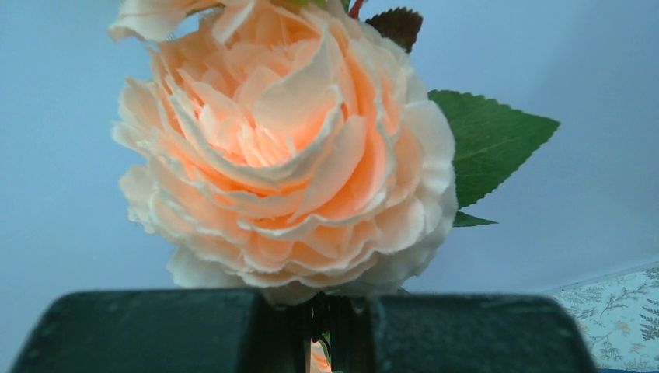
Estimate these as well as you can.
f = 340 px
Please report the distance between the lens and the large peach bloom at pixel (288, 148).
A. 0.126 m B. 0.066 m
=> B
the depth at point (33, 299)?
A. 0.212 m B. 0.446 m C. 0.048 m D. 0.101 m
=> B
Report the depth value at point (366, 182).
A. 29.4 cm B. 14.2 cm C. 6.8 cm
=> C
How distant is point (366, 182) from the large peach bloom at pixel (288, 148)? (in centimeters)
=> 1.7 cm
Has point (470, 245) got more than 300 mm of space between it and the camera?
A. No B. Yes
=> B
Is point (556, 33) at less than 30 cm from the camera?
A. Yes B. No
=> B
